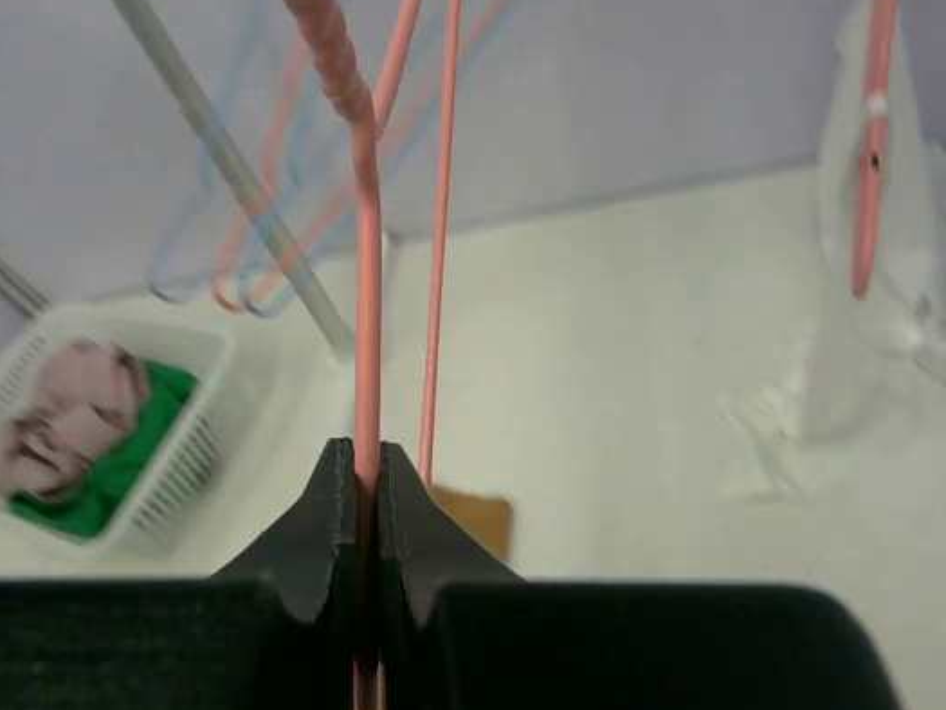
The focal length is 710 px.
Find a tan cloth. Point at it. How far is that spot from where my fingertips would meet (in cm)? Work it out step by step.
Where the fingertips would meet: pixel (368, 458), depth ≈ 14.9 cm
Tan cloth: pixel (90, 390), depth ≈ 71.7 cm
Ahead = object depth − fingertip depth = 71.7 − 14.9 = 56.8 cm
Right of the fingertips ≈ -28.9 cm
Down from the fingertips ≈ 0.5 cm
Distance = √(ahead² + right² + down²) = √(56.8² + (-28.9)² + 0.5²) = 63.7 cm
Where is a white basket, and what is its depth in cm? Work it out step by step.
Position in the image: (195, 447)
Edge pixels: (33, 541), (147, 314)
Size in the image = √((147 − 33)² + (541 − 314)²) = 254 px
Actual size ≈ 26.5 cm
Depth = focal length × actual size ÷ size in the image = 710 × 26.5 ÷ 254 = 74.1 cm
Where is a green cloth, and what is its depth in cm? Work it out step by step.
Position in the image: (83, 516)
Edge pixels: (45, 524), (193, 377)
Size in the image = √((193 − 45)² + (524 − 377)²) = 209 px
Actual size ≈ 21.2 cm
Depth = focal length × actual size ÷ size in the image = 710 × 21.2 ÷ 209 = 72.0 cm
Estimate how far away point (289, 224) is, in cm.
86.1
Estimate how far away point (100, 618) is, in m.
0.033
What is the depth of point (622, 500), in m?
0.557
